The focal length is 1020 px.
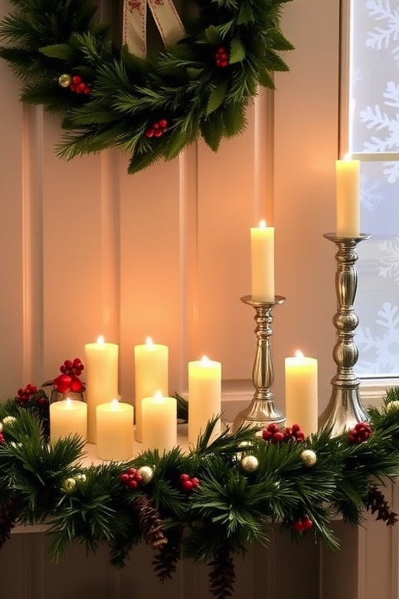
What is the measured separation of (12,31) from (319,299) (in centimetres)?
96

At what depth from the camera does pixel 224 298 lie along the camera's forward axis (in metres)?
2.43

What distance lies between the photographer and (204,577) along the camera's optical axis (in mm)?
2529

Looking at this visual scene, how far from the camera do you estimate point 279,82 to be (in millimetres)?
2371

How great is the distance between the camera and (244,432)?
2121 millimetres

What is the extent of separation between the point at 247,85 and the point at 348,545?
1028 millimetres

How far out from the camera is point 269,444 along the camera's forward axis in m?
2.06

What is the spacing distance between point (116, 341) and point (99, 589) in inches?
23.7

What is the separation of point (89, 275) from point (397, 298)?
2.59 ft

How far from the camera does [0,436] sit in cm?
198

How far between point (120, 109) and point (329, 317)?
730 mm

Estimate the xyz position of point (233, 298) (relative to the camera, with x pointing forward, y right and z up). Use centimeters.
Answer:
(244, 8, 0)

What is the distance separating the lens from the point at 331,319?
8.10 feet

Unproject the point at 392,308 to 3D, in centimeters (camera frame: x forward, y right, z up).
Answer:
(260, 48, -2)

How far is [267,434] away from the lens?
6.85ft

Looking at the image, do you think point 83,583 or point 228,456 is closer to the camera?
point 228,456

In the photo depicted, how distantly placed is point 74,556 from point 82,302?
2.00 ft

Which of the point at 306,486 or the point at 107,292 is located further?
the point at 107,292

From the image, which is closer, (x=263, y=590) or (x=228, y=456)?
(x=228, y=456)

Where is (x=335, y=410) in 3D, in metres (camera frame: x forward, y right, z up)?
(2.25, 0.29, -0.24)

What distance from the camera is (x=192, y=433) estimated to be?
7.12 feet
